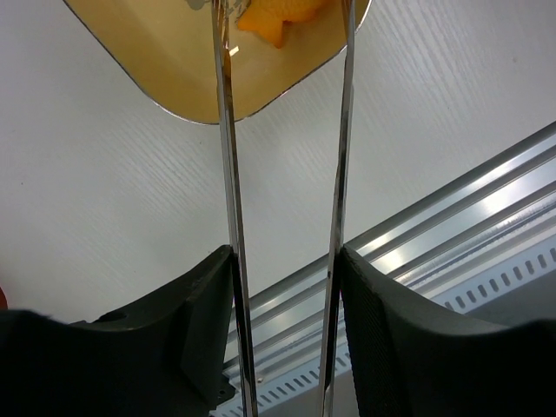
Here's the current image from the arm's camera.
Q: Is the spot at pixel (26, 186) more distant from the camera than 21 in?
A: No
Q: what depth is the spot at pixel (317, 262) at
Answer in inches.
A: 11.6
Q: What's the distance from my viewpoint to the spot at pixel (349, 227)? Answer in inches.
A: 10.9
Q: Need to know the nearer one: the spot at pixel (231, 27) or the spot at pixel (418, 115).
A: spot at pixel (231, 27)
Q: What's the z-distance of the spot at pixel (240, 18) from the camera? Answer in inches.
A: 7.7
